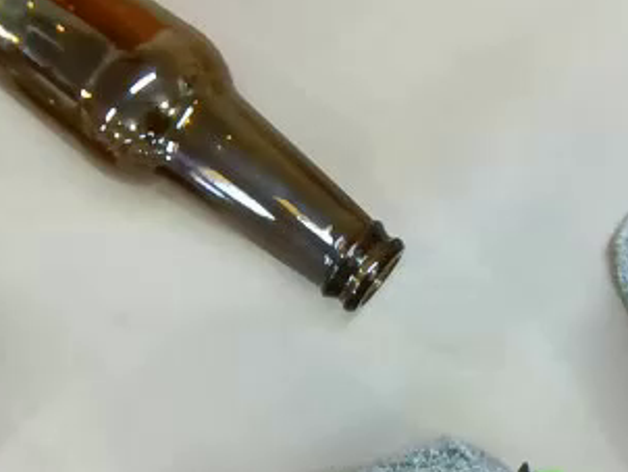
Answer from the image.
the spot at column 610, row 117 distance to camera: 10 inches
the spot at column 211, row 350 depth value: 10 inches
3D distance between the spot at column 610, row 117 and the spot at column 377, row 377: 5 inches
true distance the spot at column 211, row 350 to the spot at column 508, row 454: 4 inches
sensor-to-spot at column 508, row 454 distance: 9 inches
